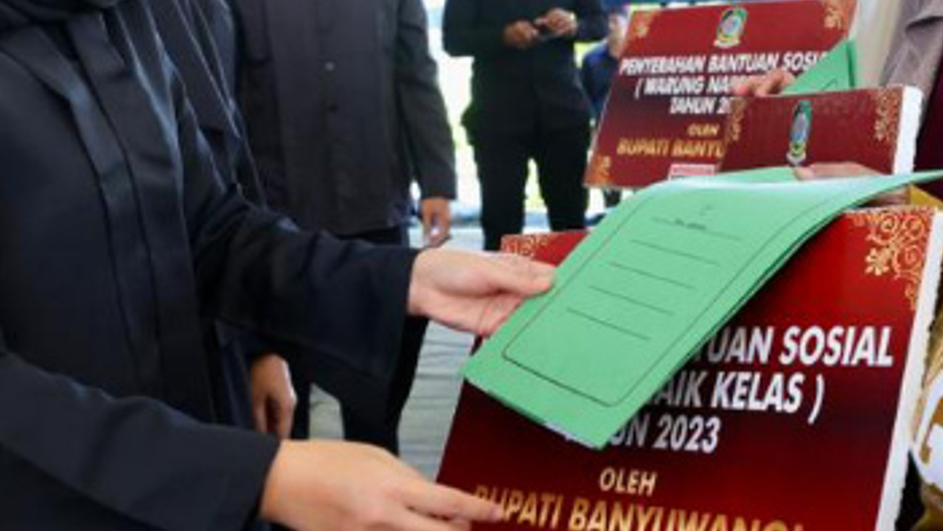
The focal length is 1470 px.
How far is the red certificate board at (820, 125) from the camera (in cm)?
165.2
